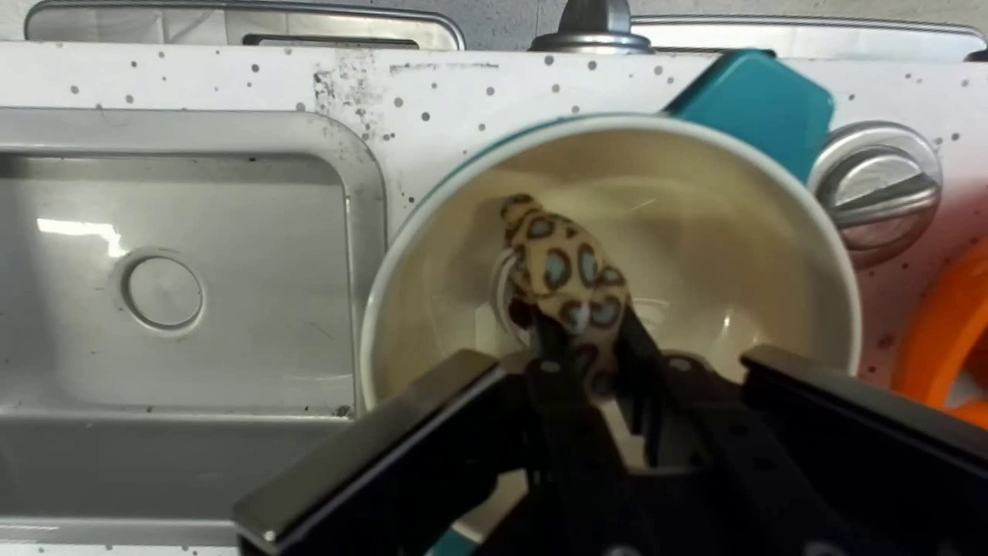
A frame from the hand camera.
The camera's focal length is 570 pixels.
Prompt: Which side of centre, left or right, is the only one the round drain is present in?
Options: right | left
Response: left

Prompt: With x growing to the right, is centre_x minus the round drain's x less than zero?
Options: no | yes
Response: no

